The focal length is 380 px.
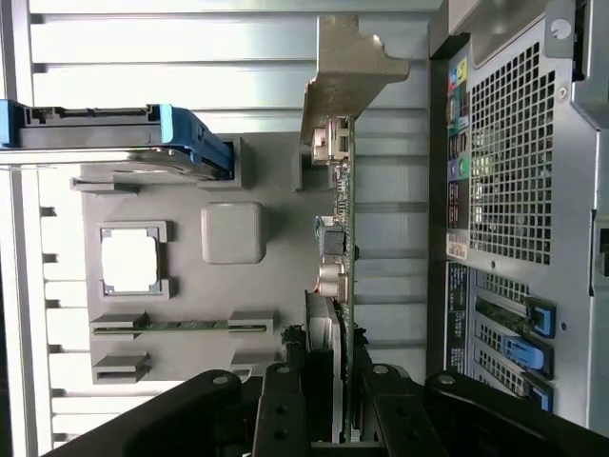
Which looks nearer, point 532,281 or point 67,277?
point 532,281

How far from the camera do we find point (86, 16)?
308 mm

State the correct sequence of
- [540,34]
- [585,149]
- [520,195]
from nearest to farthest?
[585,149], [540,34], [520,195]

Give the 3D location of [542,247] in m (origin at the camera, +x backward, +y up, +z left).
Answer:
(-0.182, -0.007, -0.117)

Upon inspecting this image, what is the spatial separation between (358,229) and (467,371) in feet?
0.480

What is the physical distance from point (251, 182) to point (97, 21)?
18.6cm

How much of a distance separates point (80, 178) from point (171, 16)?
155mm

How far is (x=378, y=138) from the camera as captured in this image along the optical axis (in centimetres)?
31.2

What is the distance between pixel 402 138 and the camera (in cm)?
31.1

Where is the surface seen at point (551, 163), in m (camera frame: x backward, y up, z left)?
(-0.175, 0.033, -0.117)

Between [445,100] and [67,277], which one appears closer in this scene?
[445,100]

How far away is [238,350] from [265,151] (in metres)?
0.168

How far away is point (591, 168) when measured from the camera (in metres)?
0.151

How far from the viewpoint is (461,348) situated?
0.306 metres

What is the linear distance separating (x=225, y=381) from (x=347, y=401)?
44 mm

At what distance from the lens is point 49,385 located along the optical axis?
32.8cm

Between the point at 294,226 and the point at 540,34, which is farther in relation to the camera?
the point at 294,226

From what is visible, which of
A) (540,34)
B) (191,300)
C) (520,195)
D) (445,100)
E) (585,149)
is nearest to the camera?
(585,149)

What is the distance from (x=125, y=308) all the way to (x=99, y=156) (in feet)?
0.612

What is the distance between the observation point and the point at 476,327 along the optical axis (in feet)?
0.973

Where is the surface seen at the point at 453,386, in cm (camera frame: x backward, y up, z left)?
(-9.9, -4.1, -4.0)

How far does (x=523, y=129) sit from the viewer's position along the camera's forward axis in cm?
19.7

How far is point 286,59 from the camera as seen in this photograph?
0.307 m
